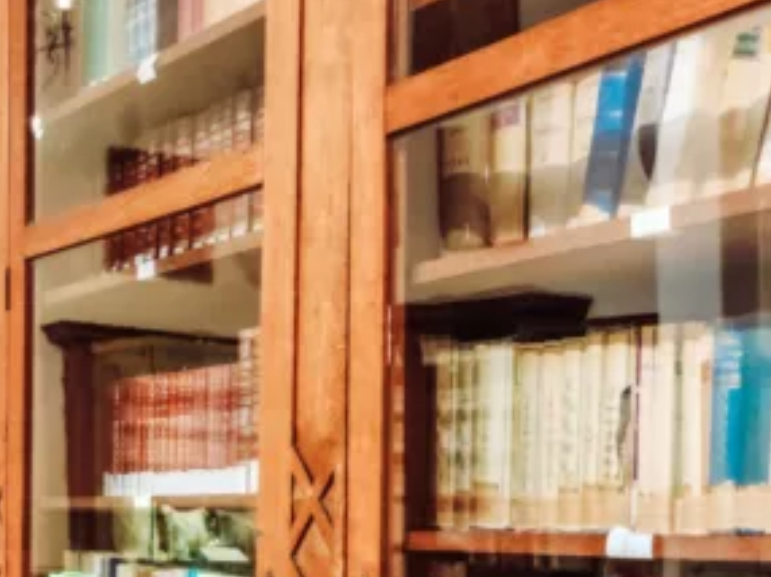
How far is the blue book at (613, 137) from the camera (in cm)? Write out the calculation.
Edges: (626, 60), (602, 217)
Physical span ≈ 13.6 cm
Span in the image = sqrt((626 - 602)^2 + (217 - 60)^2) = 159 px
Focal length ≈ 1770 px
Depth = focal length * physical span / span in the image = 1770 * 13.6 / 159 = 151.4 cm
